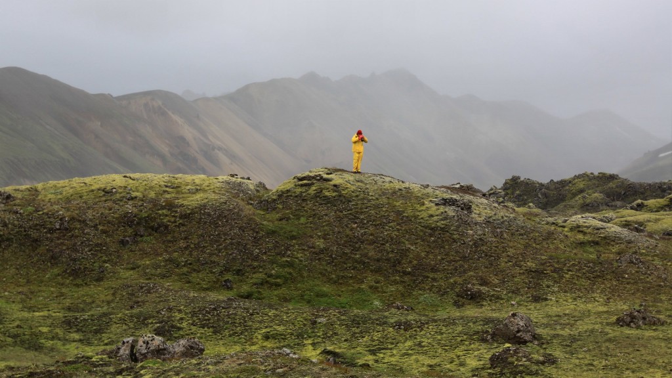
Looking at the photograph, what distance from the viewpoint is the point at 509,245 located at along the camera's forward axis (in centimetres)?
4225

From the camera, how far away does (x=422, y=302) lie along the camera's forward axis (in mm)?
33406

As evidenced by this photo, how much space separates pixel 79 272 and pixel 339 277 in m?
23.0

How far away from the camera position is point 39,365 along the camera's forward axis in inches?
754

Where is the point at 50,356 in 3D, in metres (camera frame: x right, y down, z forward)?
(-15.60, 9.14, 22.06)

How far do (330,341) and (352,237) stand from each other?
20208 millimetres

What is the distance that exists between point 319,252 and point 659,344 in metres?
27.6

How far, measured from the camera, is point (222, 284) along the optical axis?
35.6 m

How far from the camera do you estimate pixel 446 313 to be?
102 feet

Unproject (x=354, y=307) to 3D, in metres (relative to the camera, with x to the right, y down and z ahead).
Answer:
(1.46, 9.60, 32.69)

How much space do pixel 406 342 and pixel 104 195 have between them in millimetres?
41866

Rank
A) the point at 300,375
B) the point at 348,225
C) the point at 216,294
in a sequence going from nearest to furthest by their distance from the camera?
1. the point at 300,375
2. the point at 216,294
3. the point at 348,225

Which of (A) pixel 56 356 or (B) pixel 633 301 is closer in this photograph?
(A) pixel 56 356

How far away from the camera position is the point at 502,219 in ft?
159

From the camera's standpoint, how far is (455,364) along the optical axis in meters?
19.0

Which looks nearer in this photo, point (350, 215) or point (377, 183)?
point (350, 215)

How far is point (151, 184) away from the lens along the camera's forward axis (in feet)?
178

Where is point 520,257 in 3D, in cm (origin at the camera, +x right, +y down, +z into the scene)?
(1824, 677, 3981)

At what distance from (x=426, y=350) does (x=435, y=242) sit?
22.0 meters

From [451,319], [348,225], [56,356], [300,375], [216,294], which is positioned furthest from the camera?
[348,225]

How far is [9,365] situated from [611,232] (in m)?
53.4

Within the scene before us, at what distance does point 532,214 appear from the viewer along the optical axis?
194ft
